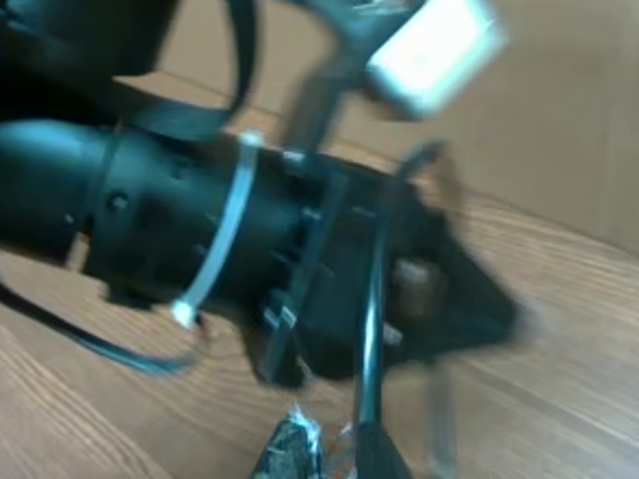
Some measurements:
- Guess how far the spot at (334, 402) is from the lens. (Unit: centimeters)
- Roughly 61.1 centimeters from the viewpoint.
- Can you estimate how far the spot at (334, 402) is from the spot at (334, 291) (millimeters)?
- Approximately 428 millimeters.
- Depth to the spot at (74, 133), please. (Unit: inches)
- Depth: 7.6 inches.
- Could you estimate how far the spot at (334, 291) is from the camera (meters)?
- The spot at (334, 291) sits about 0.201 meters away.
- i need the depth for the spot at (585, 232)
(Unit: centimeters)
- Its depth is about 64.5 centimeters.
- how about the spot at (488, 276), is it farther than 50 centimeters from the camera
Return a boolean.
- False
